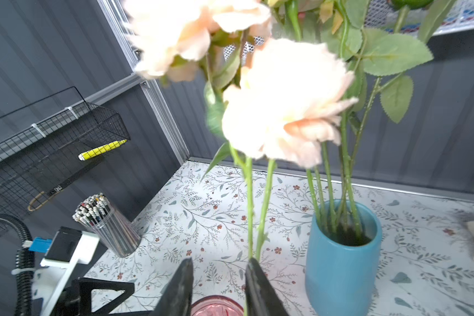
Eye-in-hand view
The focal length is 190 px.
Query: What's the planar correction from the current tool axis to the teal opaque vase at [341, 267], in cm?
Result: 14.2 cm to the right, 11.5 cm down
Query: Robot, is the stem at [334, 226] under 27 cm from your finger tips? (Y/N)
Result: Y
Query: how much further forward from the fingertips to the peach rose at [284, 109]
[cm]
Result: roughly 2.2 cm
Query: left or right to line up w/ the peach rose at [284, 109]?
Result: right
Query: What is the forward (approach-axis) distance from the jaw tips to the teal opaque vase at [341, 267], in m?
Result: roughly 0.086 m
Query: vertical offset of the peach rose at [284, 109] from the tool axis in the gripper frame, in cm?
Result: 7.1 cm up
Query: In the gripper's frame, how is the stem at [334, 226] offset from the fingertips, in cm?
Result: 14.8 cm to the right, 9.2 cm down, 12.5 cm forward
